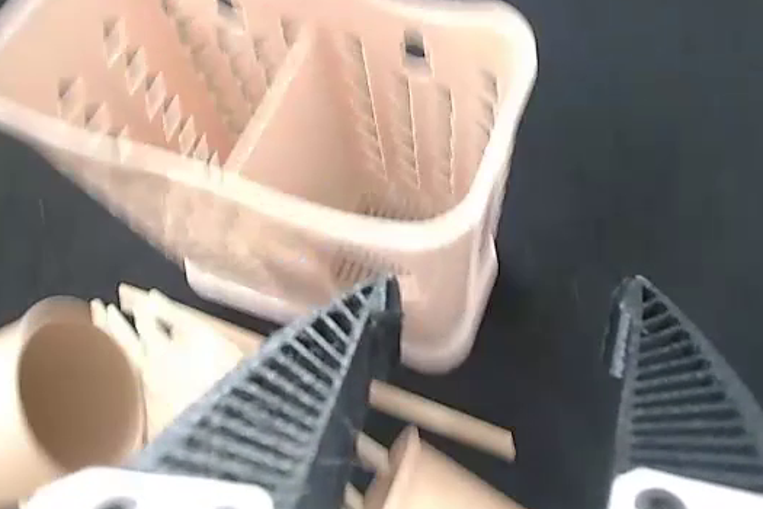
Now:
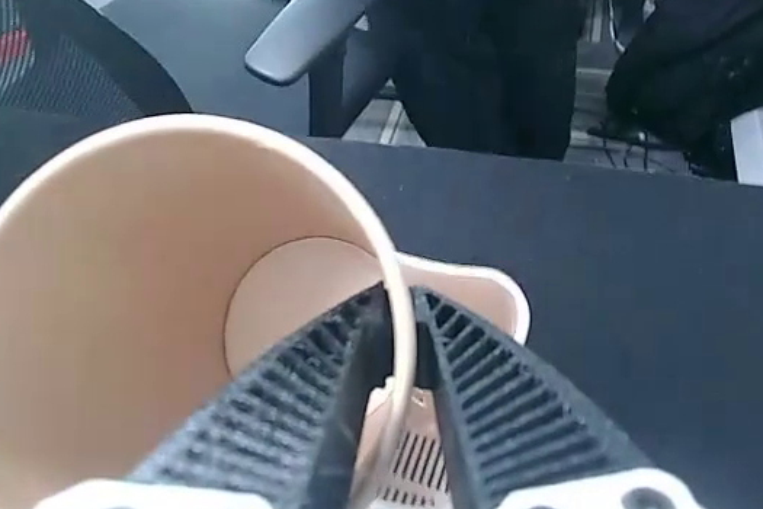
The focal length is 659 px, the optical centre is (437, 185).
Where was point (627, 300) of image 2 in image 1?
[630, 97]
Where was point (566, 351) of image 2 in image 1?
[564, 148]
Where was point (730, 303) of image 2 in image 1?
[738, 99]
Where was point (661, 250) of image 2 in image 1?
[671, 47]
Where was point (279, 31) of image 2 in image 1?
out of view
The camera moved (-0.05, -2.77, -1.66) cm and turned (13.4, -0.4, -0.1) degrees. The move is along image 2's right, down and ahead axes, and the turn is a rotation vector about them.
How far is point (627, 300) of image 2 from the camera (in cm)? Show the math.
In image 1: (630, 97)
Lens distortion: small
With the camera's turn undone = (630, 97) rotated by (-13.4, 0.4, 0.1) degrees = (634, 252)
Shift in y = 252 - 300 = -48 px
Pixels from centre = 252 - 185 = 67 px
Depth = (focal length * move down - pixels from centre * move ahead) / shift = (659 * (-2.77) - 67 * (-1.66)) / (-48) = (-1825.43 - (-111.22)) / (-48) = -1714.21 / (-48) = 35.7 cm
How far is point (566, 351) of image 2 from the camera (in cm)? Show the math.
In image 1: (564, 148)
Lens distortion: small
With the camera's turn undone = (564, 148) rotated by (-13.4, 0.4, 0.1) degrees = (571, 304)
Shift in y = 304 - 351 = -47 px
Pixels from centre = 304 - 185 = 119 px
Depth = (focal length * move down - pixels from centre * move ahead) / shift = (659 * (-2.77) - 119 * (-1.66)) / (-47) = (-1825.43 - (-197.54)) / (-47) = -1627.89 / (-47) = 34.6 cm
